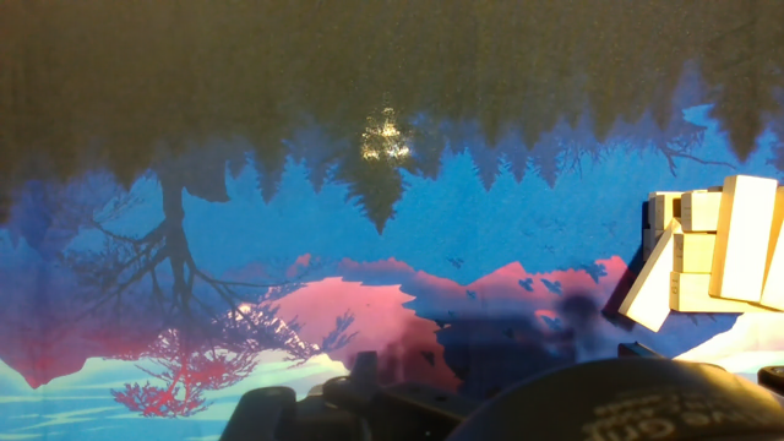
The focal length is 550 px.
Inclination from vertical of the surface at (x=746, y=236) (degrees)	89°
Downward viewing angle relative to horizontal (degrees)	89°
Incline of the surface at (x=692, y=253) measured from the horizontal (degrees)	5°
